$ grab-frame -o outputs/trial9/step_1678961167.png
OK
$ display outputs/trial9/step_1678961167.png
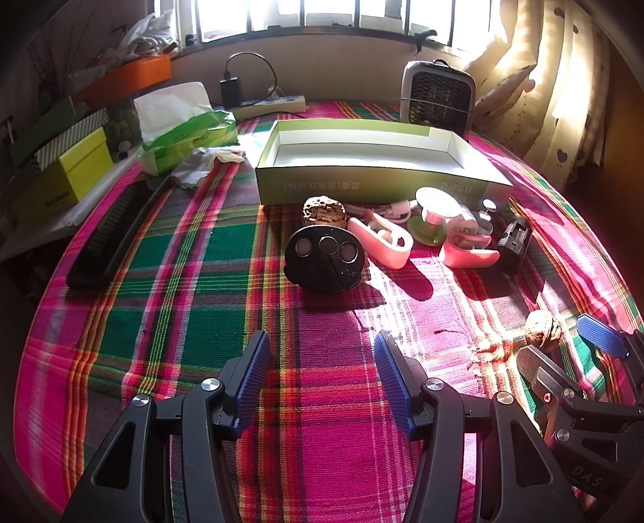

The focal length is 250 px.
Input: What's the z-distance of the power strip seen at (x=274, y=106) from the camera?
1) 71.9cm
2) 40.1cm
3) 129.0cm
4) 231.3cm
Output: 2
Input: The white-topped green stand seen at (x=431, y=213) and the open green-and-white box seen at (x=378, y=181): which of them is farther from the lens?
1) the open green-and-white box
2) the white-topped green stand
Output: 1
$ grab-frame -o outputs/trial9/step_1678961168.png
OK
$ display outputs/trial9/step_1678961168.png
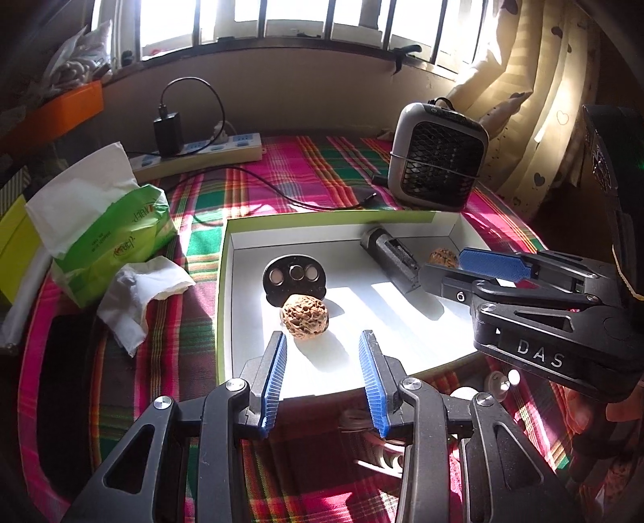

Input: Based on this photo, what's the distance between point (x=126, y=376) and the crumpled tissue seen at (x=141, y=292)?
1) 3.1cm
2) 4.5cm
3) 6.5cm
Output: 3
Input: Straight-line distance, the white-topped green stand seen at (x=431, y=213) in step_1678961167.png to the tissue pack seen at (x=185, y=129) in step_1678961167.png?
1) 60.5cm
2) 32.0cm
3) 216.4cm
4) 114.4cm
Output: 2
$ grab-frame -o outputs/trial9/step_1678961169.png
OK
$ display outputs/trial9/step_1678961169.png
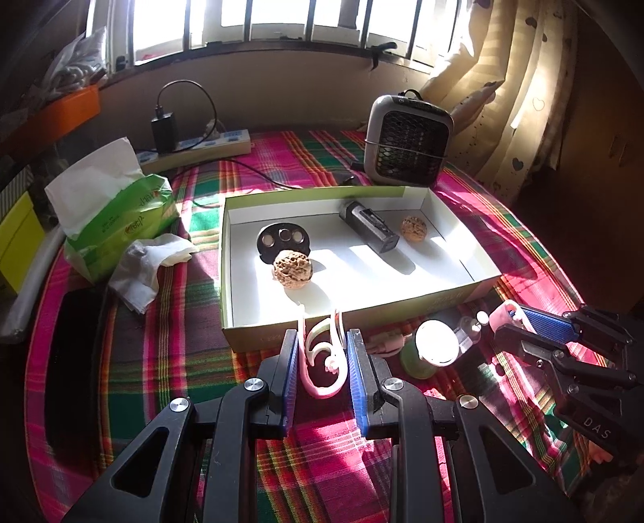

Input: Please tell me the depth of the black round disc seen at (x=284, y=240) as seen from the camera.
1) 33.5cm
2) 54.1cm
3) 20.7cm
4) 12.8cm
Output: 3
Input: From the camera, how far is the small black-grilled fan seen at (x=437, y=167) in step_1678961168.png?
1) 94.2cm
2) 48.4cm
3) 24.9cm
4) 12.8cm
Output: 3
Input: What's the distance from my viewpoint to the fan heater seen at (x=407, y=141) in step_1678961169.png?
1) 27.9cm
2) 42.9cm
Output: 1
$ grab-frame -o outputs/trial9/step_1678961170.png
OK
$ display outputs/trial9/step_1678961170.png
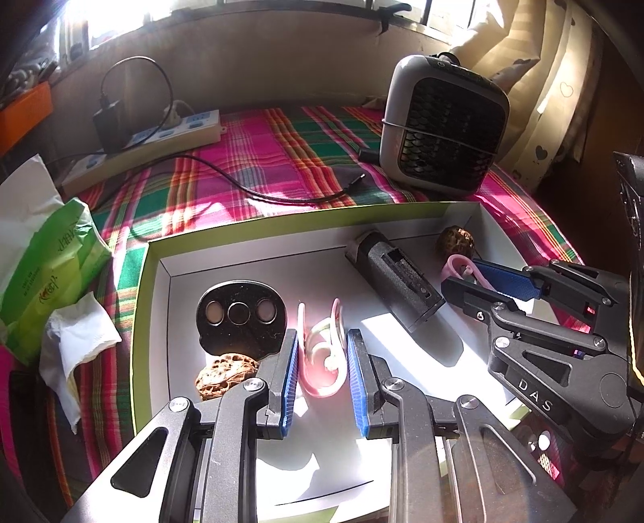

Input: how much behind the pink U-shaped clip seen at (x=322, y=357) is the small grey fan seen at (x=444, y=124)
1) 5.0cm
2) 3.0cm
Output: 1
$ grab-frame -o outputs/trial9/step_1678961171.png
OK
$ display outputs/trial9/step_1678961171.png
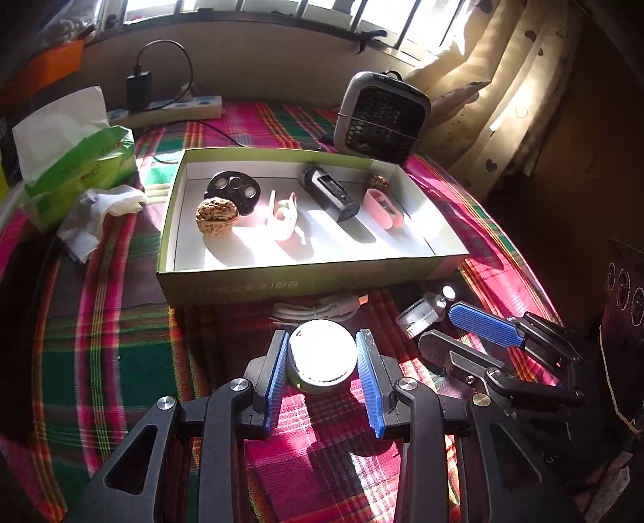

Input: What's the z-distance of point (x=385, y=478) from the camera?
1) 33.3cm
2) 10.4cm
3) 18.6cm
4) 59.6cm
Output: 2
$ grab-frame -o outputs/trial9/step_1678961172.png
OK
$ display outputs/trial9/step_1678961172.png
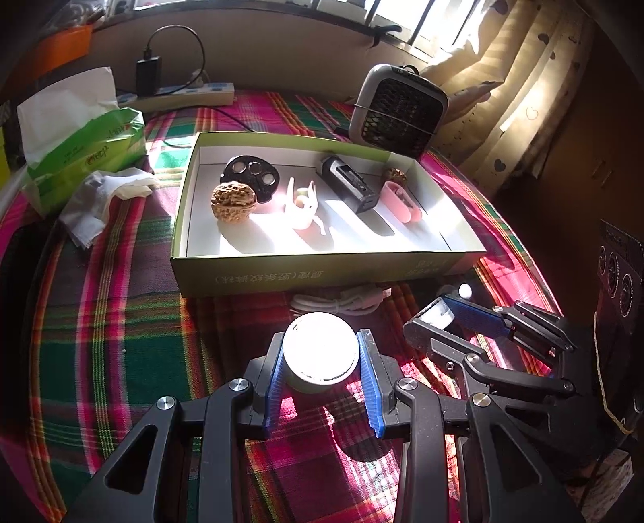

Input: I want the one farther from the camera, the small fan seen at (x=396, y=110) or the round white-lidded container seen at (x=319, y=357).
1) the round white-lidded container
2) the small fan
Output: 2
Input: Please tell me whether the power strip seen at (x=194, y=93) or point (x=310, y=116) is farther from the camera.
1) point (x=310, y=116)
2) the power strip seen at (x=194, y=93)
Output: 1
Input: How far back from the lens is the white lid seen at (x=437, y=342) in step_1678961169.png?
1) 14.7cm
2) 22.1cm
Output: 1
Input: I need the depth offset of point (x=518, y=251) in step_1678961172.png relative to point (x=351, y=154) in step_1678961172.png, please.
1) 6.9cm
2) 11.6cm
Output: 1
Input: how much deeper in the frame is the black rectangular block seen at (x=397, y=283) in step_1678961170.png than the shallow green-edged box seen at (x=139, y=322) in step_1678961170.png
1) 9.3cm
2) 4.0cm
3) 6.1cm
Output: 2
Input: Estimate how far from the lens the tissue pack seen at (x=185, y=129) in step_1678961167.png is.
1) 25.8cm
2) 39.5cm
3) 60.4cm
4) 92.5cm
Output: 1
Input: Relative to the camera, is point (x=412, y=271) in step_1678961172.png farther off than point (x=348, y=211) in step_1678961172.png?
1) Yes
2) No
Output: 2
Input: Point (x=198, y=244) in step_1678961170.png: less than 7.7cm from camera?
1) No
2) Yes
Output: 1
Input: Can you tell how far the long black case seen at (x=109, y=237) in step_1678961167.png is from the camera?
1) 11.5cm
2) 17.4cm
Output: 2
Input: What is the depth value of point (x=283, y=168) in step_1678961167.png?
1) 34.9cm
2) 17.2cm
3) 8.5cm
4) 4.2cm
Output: 2
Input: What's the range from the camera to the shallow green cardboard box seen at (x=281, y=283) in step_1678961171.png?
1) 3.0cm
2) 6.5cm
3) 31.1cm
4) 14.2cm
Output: 4
